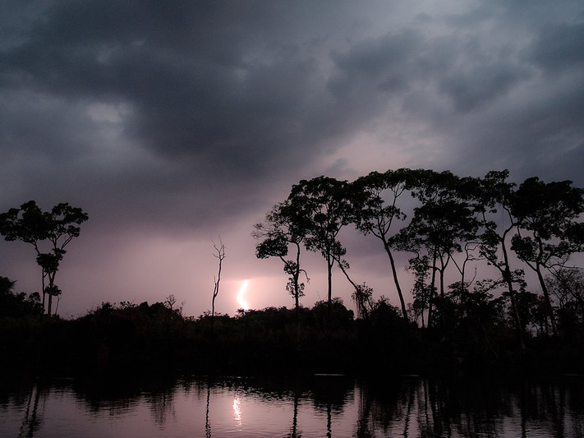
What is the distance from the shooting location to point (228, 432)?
43.7 ft

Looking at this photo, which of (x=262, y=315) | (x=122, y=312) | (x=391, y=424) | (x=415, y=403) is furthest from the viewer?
(x=262, y=315)

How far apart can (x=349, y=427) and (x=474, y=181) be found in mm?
34325

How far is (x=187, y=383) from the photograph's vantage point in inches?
1102

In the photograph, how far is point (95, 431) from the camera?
1323 cm

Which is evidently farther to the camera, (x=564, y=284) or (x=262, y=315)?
(x=262, y=315)

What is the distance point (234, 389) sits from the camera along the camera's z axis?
25094 mm

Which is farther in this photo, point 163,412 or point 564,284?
point 564,284

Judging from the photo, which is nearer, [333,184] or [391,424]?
[391,424]

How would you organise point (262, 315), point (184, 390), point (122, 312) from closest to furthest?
point (184, 390) < point (122, 312) < point (262, 315)

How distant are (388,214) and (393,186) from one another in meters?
2.91

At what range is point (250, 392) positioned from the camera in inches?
928

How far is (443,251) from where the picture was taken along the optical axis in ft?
147

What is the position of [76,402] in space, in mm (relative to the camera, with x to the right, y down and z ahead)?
(-8972, 7642, 18961)

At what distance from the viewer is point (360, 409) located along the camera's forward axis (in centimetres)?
1819

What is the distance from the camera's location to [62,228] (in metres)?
53.5

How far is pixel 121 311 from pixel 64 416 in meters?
29.5

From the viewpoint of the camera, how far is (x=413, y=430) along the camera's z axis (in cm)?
1418

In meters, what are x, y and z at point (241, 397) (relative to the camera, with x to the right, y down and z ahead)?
(-2.42, 8.49, 21.59)

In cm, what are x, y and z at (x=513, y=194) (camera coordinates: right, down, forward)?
(2065, -229, 4190)

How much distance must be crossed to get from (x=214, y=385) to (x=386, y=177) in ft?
87.5

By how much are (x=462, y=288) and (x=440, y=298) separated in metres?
2.98

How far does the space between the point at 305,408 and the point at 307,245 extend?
29.6m
